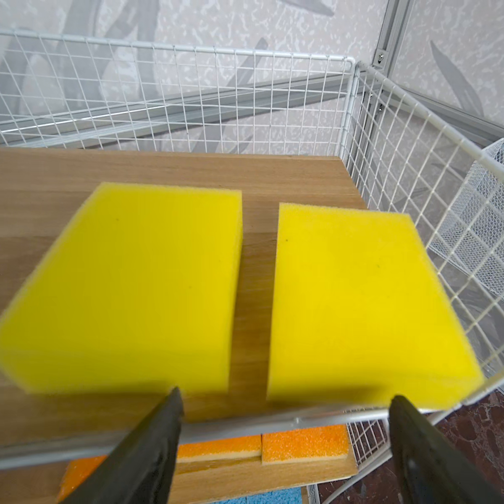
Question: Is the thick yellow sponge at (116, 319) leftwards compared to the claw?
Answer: Yes.

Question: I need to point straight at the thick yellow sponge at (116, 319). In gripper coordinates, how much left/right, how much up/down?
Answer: Move the gripper 2.1 in left and 1.1 in up.

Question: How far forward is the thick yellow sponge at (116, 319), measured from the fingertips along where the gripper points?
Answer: 0.5 in along the approach axis.

